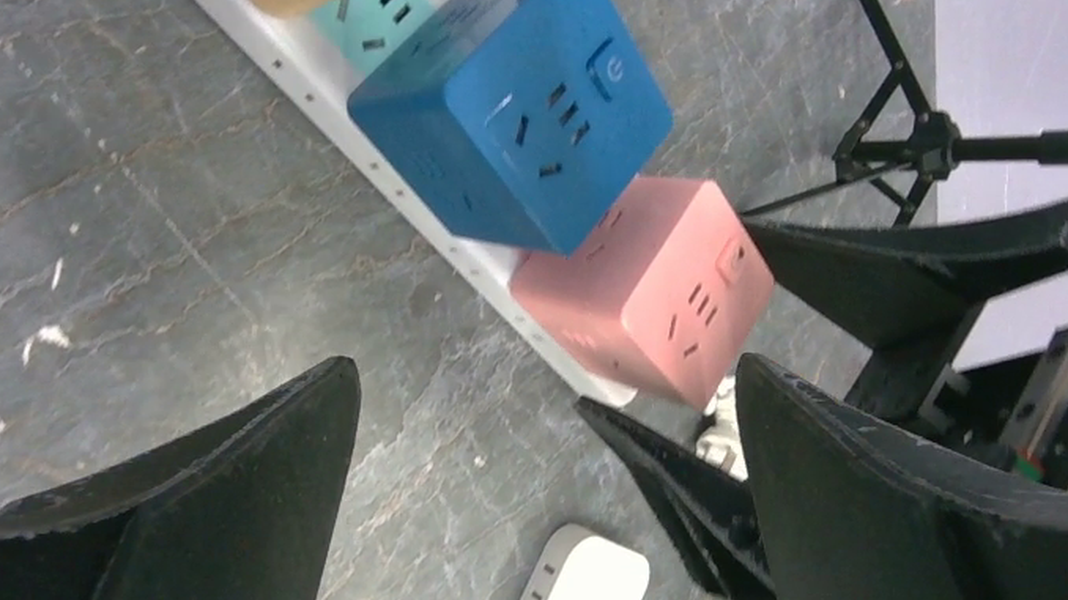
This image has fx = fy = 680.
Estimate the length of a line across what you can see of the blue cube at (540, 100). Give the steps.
Actual size ≈ 7.7 cm
Edge pixels: (423, 201), (626, 27)
Size in pixels = √((626 − 423)² + (201 − 27)²) = 267 px
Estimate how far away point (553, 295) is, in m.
0.23
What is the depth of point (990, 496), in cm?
7.4
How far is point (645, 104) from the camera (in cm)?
19.6
